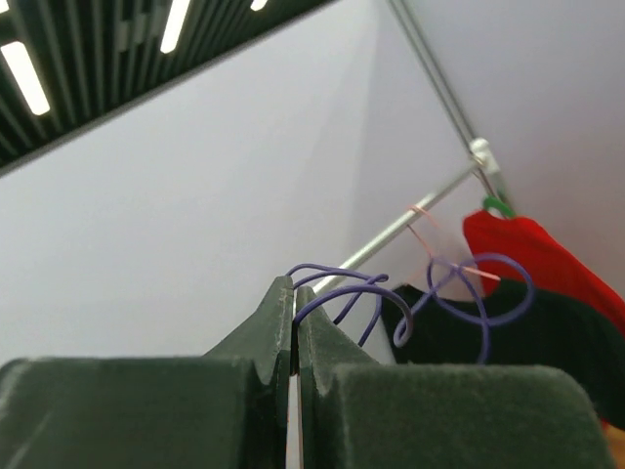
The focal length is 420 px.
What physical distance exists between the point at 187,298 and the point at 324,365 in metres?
0.70

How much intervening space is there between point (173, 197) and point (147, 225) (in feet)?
0.21

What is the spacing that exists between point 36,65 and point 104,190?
2.66m

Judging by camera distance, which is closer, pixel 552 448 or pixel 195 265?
pixel 552 448

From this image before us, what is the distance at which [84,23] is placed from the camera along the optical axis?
2.58m

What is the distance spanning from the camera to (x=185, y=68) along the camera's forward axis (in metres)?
3.71

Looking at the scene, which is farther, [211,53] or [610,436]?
[211,53]

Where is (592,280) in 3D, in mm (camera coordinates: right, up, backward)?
(380, -63, -582)

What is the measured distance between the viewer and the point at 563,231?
100.1cm

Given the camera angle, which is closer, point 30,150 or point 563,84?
point 563,84

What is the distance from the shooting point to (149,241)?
70.9 centimetres

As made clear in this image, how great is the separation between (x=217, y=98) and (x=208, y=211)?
0.21 m

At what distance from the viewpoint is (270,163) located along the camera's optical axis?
0.81 meters

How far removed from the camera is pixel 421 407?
33mm

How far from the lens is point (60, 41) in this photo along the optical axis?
2592 millimetres

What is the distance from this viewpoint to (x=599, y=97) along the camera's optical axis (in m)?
0.78

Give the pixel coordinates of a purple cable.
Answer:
(364, 288)

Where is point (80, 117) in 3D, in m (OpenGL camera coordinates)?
(-1.930, 0.970, -3.419)
